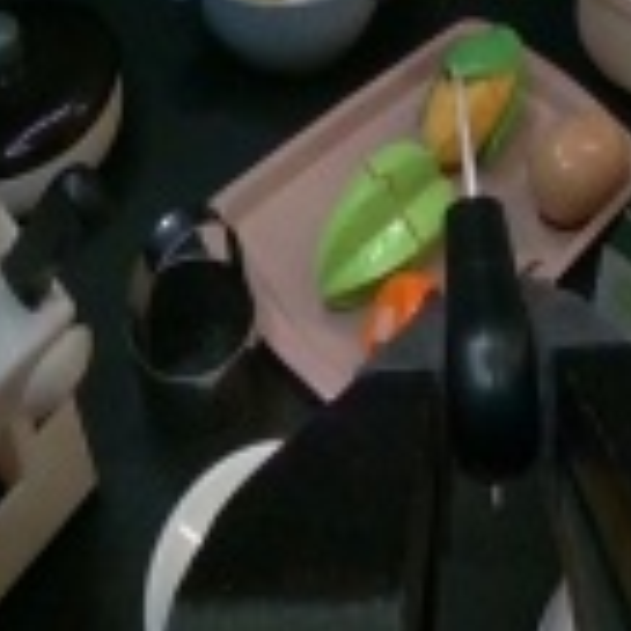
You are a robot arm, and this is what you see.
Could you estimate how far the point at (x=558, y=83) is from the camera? 48.8 centimetres.
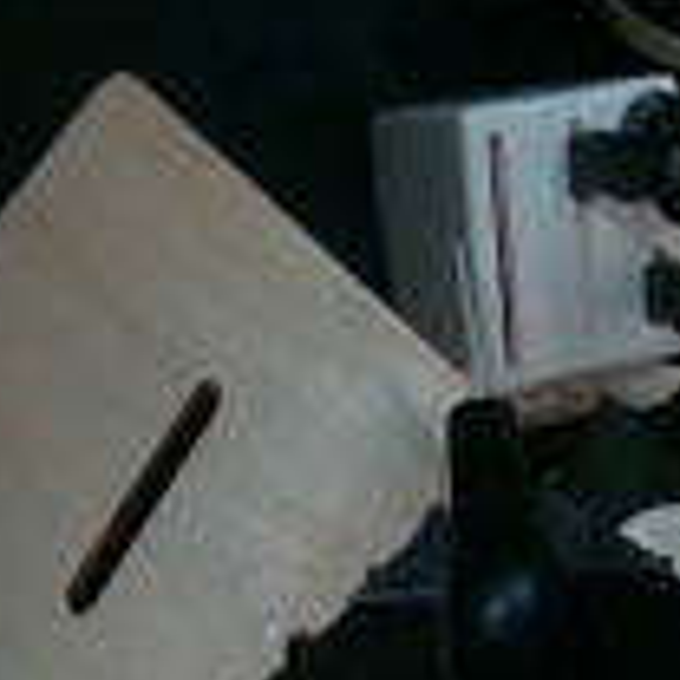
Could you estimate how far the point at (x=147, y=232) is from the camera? 29.3 centimetres.
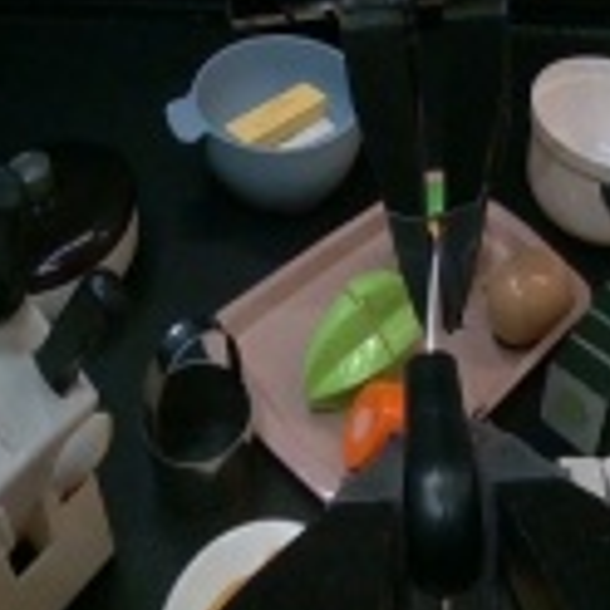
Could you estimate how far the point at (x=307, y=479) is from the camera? 38.8 centimetres.
